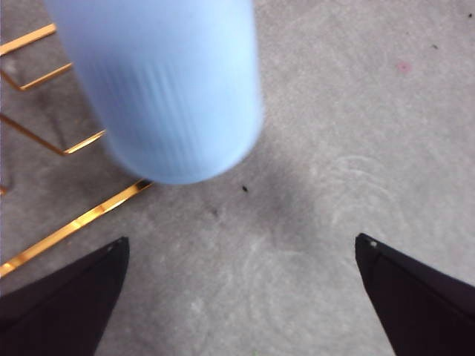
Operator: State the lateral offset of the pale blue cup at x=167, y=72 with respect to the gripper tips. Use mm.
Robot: 25 left
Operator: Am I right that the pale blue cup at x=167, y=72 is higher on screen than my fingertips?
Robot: yes
